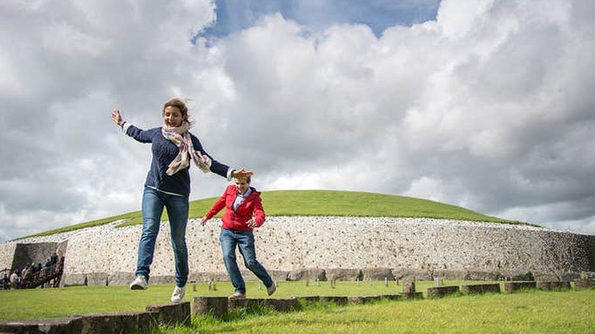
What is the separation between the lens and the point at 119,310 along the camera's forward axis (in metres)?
9.31

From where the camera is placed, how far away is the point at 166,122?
278 inches

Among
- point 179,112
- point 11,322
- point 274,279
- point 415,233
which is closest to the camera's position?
point 11,322

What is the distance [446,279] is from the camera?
30480 mm

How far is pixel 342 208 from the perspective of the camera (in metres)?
44.6

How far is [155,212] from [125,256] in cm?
3109

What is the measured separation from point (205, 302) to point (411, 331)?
119 inches

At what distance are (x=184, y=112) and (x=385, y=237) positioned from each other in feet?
96.9

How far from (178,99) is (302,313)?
4107 mm

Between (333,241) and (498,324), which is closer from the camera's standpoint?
(498,324)

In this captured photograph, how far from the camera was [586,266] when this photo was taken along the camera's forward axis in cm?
3935

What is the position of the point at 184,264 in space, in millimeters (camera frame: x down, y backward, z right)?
(1409, -7237, -1617)

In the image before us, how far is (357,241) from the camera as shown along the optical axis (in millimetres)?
34743

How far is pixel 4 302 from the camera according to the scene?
1284 centimetres

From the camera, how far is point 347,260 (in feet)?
111

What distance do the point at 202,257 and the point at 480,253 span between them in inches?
776

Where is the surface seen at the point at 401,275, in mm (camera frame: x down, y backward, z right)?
(6851, -30787, 6553)

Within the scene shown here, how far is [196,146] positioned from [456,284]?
819 inches

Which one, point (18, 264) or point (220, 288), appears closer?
point (220, 288)

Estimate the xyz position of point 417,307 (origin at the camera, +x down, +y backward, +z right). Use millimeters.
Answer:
(2655, -9199, 2262)

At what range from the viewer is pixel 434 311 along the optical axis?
27.1 ft

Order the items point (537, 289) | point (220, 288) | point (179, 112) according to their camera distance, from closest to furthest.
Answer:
point (179, 112)
point (537, 289)
point (220, 288)

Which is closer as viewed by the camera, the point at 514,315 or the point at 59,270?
the point at 514,315
